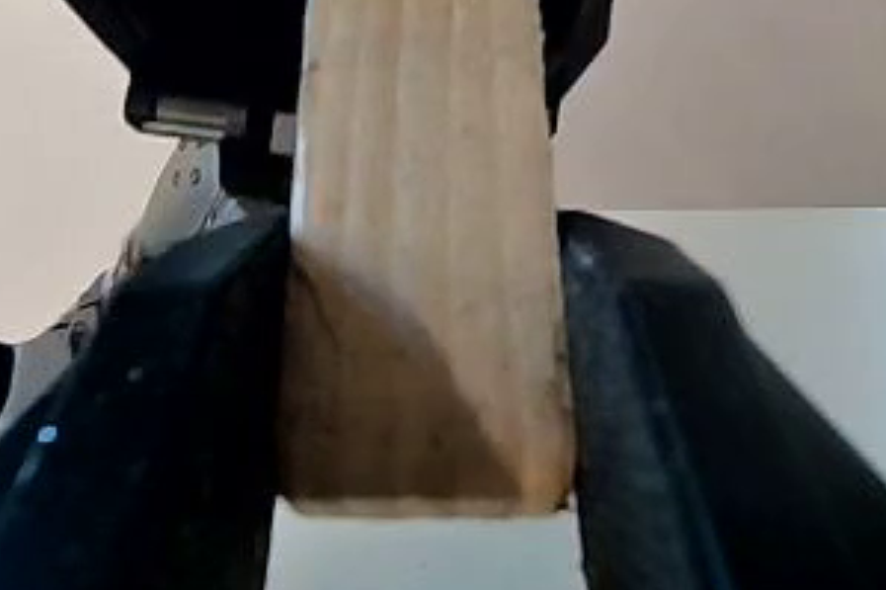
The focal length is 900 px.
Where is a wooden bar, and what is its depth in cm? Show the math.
Location: (416, 72)
Endpoints: (303, 44), (540, 44)
Size in the image = 540 − 303 = 237 px
Real size ≈ 2.9 cm
Distance from the camera = focal length × real size / size in the image = 900 × 2.9 / 237 = 11.0 cm
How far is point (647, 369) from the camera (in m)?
0.068
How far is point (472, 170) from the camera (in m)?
0.097
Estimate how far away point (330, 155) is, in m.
0.098
